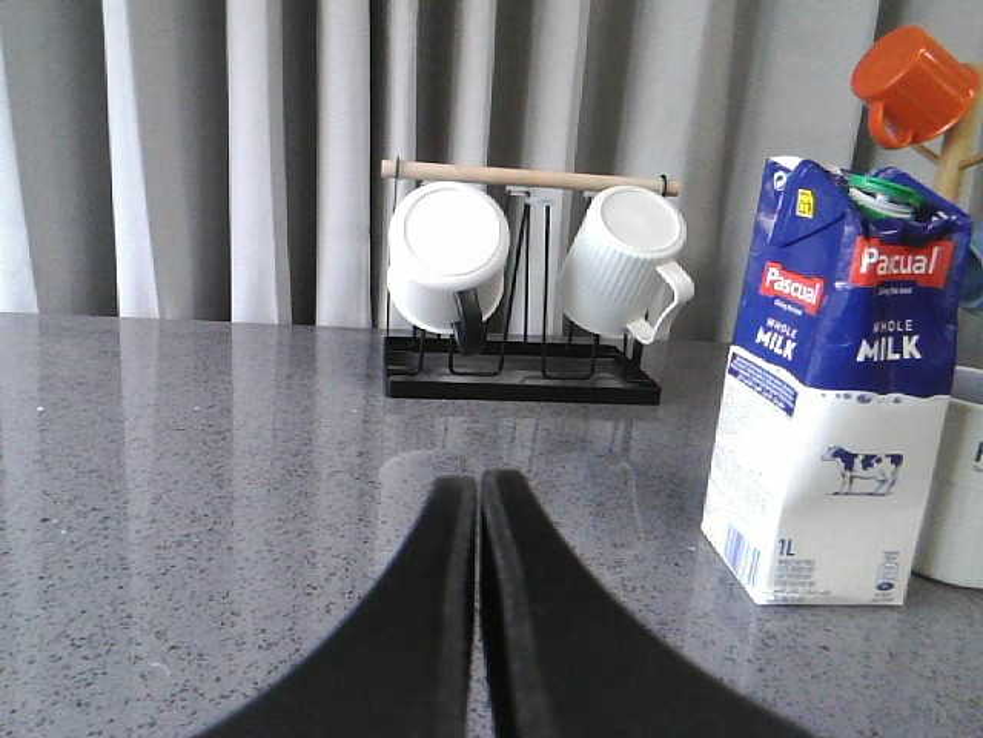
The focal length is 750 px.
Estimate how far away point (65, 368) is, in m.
0.589
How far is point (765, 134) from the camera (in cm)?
78.8
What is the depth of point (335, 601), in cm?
33.0
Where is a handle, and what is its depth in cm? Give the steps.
Location: (469, 329)
Opposite edges: (460, 290), (474, 355)
Size in pixels = √((474 − 460)² + (355 − 290)²) = 66 px
True size ≈ 4.8 cm
Depth = focal length × true size ÷ size in pixels = 750 × 4.8 ÷ 66 = 54.5 cm
